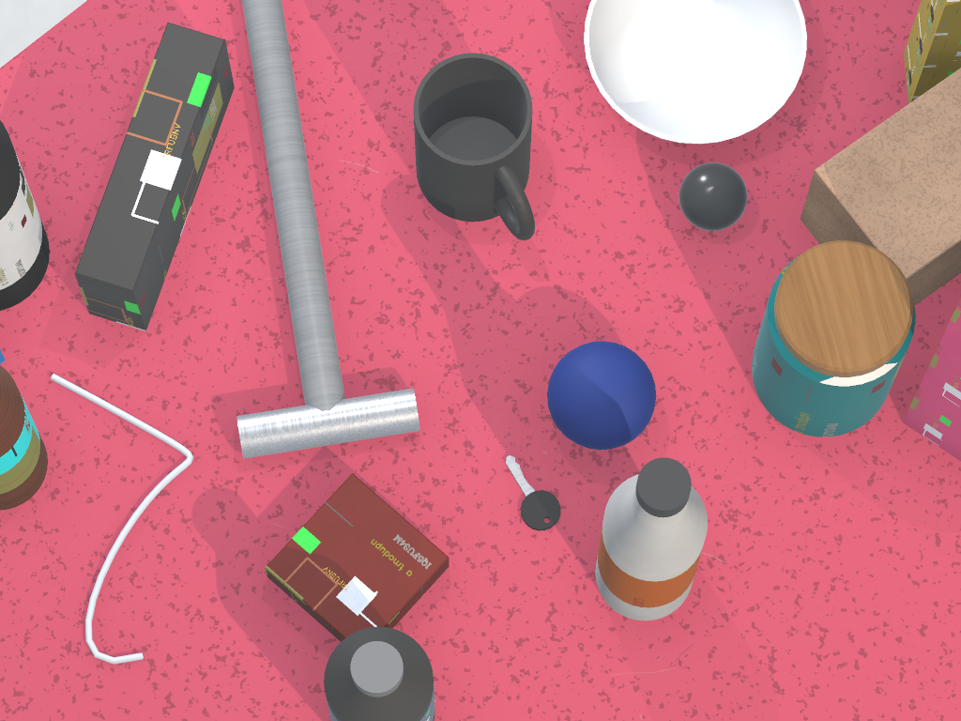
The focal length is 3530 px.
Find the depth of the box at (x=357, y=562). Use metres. approximately 2.14 m
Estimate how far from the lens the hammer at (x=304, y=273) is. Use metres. approximately 2.19 m
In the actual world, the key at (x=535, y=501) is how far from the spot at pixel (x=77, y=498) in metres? approximately 0.28 m
